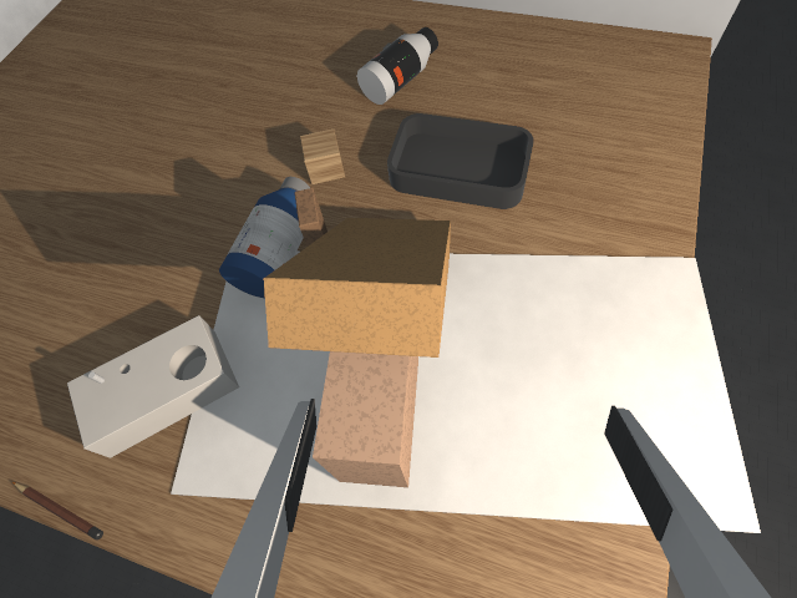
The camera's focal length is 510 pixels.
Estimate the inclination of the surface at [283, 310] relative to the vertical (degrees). 44 deg
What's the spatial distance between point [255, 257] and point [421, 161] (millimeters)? 221 millimetres
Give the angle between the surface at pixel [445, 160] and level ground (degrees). 0 deg
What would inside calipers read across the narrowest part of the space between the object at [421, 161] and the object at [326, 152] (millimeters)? 50 millimetres
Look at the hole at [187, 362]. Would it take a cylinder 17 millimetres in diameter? yes
